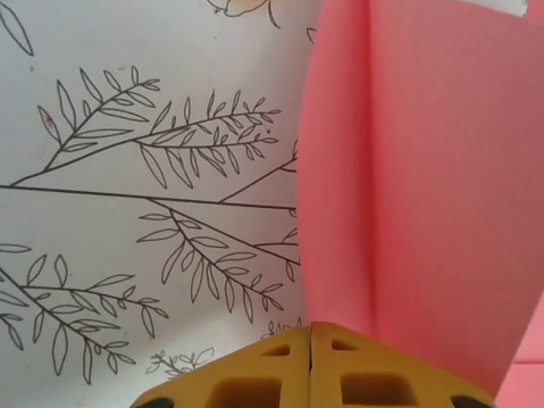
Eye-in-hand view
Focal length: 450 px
Find the real distance, not the image one, between the spot at column 473, row 355 and the paper plane @ column 477, row 169. (Unit: metres) Round it. -> about 0.03 m
which is nearer, the spot at column 192, row 244 or the paper plane @ column 477, row 169 -> the paper plane @ column 477, row 169
I wonder if the spot at column 510, row 116 is further away from the camera than the spot at column 9, row 284. -> no
Tell me if the spot at column 333, row 250 is beyond 0.22 m from the camera. -> no
